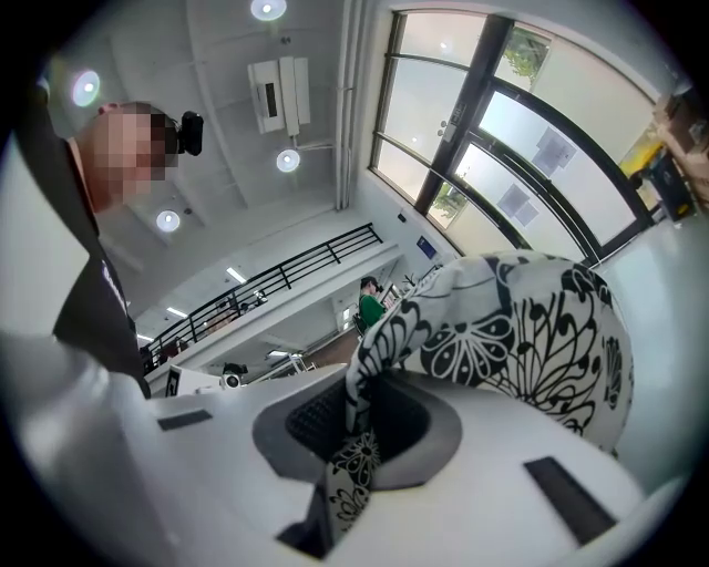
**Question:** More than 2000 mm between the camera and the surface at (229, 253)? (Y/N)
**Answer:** Y.

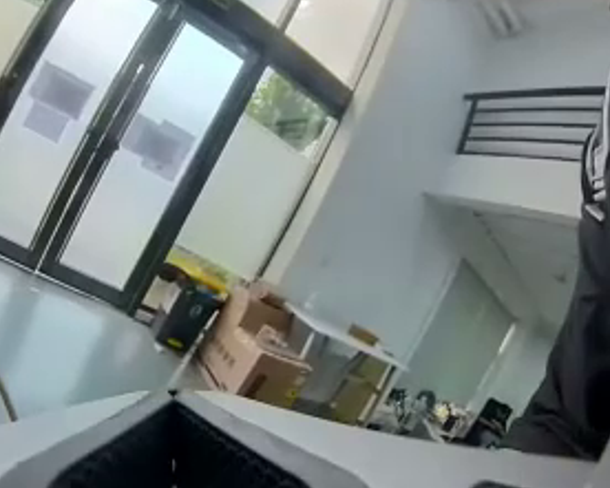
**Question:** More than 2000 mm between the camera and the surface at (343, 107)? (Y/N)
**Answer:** Y.

